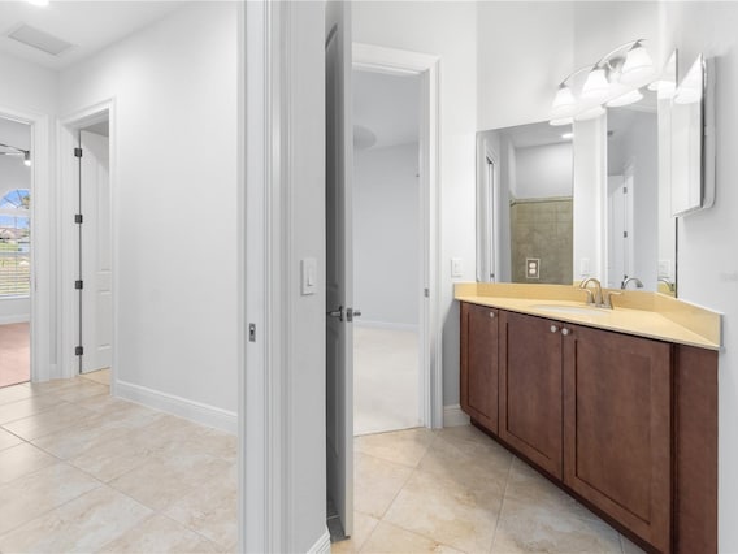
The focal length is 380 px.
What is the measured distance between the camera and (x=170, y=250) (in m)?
2.83

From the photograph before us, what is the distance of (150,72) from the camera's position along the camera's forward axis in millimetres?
2908

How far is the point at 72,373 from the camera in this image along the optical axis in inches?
142

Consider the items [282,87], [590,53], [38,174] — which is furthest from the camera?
[38,174]

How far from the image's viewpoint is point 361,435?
252 cm

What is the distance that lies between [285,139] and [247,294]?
1.63ft

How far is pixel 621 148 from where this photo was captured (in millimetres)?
2172

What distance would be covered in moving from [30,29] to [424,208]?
11.2 ft

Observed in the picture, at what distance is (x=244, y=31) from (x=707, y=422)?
187 cm

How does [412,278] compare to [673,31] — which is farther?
[412,278]

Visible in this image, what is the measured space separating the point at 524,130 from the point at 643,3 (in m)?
0.81

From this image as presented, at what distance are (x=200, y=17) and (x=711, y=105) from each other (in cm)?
290

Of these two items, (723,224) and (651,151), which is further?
(651,151)

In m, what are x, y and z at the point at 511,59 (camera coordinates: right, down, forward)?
(0.95, -1.46, 2.62)

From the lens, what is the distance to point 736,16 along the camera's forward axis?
1196 mm

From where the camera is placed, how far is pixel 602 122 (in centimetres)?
230

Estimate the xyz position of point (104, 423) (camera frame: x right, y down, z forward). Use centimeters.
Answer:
(-186, 102, 261)

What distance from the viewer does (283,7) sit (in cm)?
120

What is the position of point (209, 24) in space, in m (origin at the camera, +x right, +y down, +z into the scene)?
(-1.09, -1.72, 2.56)

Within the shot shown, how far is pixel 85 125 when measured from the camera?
11.5 ft

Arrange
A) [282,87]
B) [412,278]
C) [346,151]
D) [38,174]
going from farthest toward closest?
[412,278], [38,174], [346,151], [282,87]

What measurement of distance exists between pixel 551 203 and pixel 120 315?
3.41 m

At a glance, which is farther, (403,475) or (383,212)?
(383,212)
